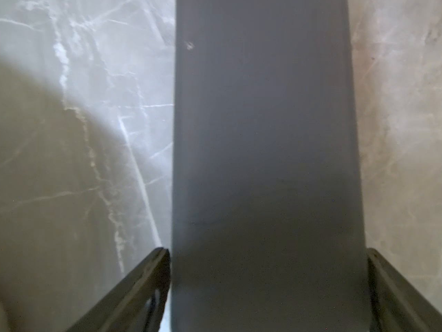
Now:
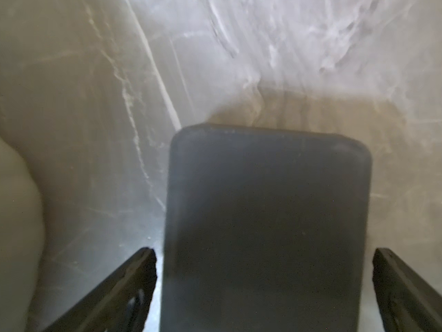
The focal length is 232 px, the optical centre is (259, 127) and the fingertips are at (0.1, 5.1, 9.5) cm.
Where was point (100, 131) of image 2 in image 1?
[87, 276]
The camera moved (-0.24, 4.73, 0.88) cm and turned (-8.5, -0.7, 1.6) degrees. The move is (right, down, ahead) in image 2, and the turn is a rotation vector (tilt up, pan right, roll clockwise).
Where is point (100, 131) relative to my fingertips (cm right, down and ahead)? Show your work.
In image 1: (87, 276)
Lens distortion: small, but non-square pixels can throw off triangulation
Depth by eye ≈ 10.5 cm
Right of the camera = (x - centre x) * depth / focal length = (100 - 259) * 10.5 / 232 = -7.2 cm
Down from the camera = (y - centre y) * depth / focal length = (131 - 127) * 10.5 / 232 = 0.2 cm
Offset = (right, down, depth) - fingertips = (-7.2, 0.2, 10.5) - (0.1, 5.1, 9.5) = (-7.3, -4.9, 1.0) cm
Would the fingertips close on that exact spot? no
